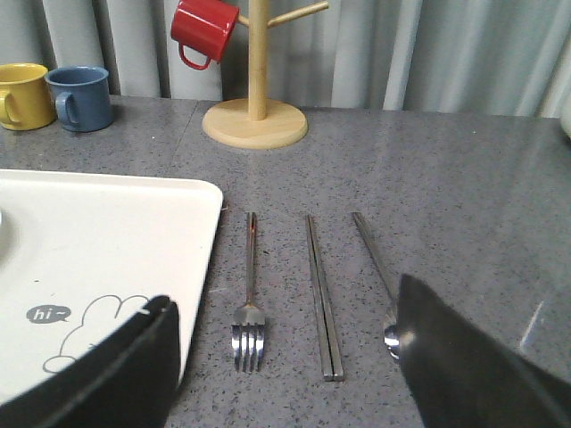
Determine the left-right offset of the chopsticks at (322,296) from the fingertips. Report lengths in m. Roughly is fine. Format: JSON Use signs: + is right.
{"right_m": 0.03}
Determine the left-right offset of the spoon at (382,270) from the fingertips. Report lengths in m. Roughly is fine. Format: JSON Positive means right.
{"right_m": 0.08}
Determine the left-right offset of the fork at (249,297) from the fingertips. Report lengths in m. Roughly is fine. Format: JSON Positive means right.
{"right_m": -0.03}
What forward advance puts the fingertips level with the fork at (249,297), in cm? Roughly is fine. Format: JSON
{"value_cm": 21}
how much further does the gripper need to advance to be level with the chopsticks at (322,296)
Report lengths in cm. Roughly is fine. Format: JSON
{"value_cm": 22}
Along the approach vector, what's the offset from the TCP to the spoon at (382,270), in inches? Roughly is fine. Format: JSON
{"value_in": 10}
